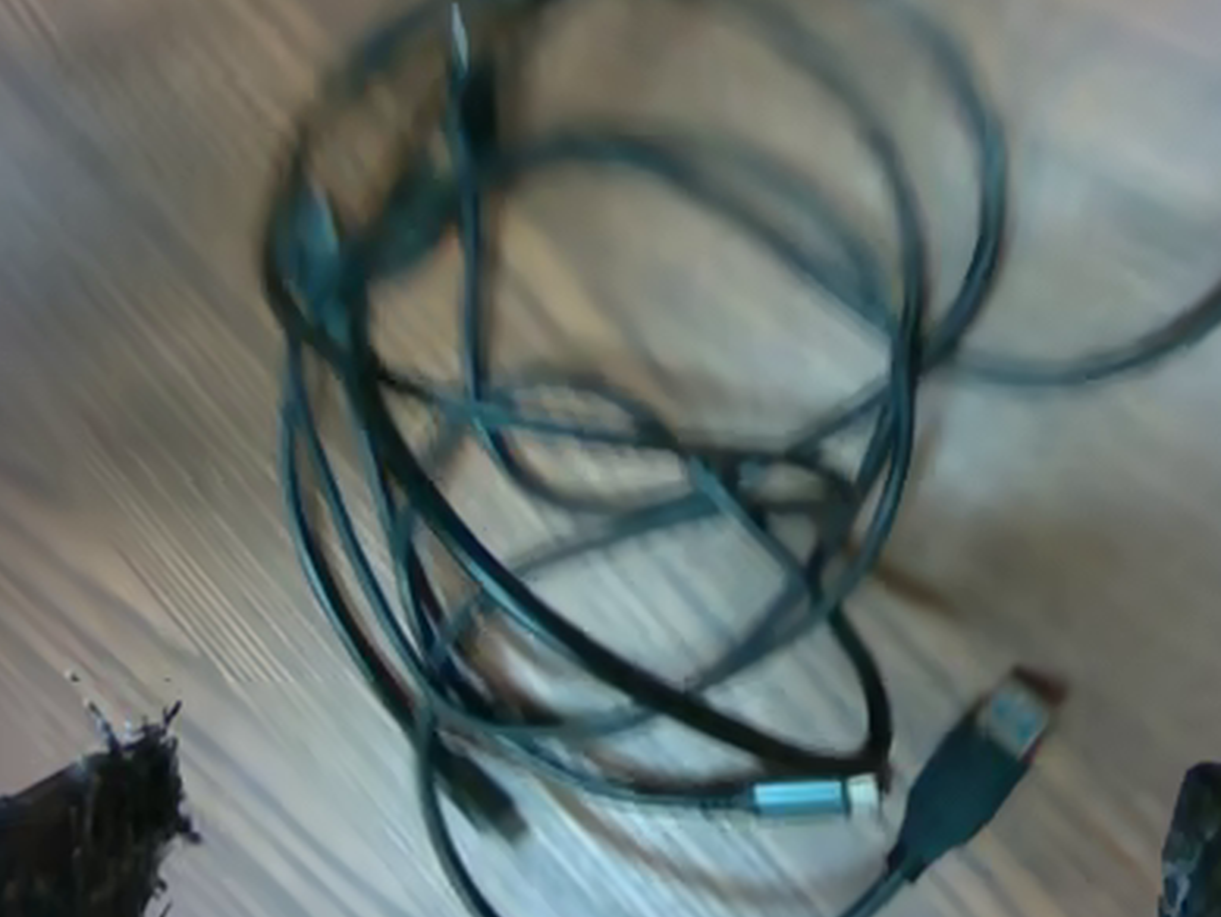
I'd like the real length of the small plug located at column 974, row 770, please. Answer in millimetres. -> 51
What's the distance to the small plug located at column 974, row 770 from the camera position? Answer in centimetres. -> 21.6
